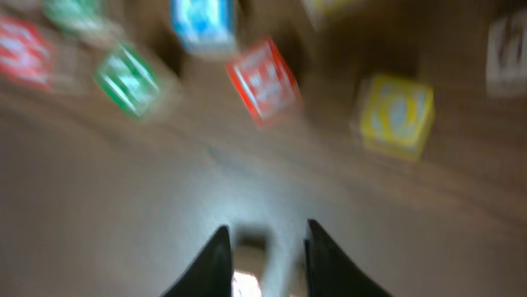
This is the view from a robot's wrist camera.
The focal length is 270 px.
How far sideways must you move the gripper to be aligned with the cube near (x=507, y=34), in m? I need to move sideways to line up with the cube near (x=507, y=34), and the move is 0.135 m right.
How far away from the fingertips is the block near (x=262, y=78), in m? Straight-line range from the fingertips to the block near (x=262, y=78): 0.085 m.
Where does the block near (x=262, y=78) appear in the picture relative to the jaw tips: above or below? The block near (x=262, y=78) appears above the jaw tips in the picture.
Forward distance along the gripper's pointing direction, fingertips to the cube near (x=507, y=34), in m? Along the gripper's pointing direction, the cube near (x=507, y=34) lies ahead of the fingertips by 0.087 m.
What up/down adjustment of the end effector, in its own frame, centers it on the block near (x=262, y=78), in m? For the arm to point straight at the block near (x=262, y=78), its up/down shift in the gripper's frame is 0.045 m up.
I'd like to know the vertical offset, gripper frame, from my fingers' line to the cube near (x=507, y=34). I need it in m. The vertical component of the cube near (x=507, y=34)'s offset from the gripper axis, in the wrist image, is 0.067 m up.
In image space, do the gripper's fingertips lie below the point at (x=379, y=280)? No.
